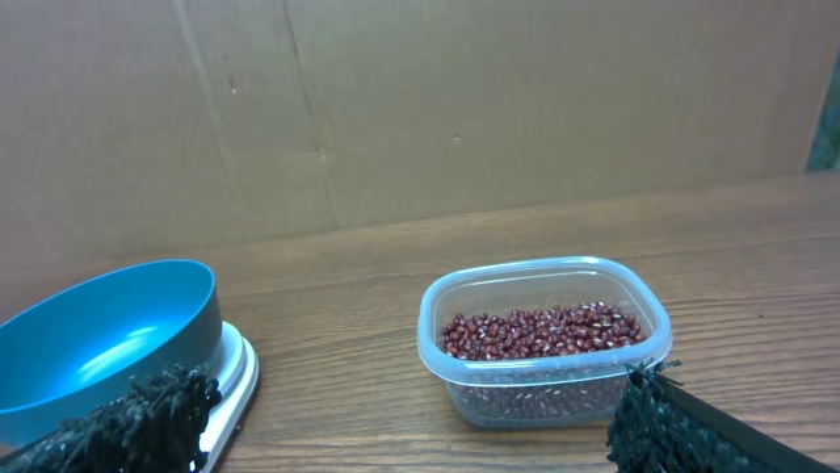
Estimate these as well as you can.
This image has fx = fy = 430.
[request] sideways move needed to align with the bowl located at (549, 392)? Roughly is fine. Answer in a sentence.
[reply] The side offset from the fingertips to the bowl located at (549, 392) works out to 8 centimetres to the right.
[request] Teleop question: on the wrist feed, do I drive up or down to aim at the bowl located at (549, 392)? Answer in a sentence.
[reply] To aim directly at the bowl located at (549, 392), the end effector must shift, in its own camera frame, down.
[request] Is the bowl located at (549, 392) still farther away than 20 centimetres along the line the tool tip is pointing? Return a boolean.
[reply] false
